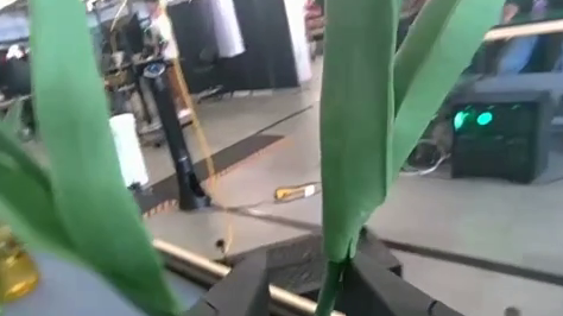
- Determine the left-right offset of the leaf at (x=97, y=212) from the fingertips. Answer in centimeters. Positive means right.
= -5.8
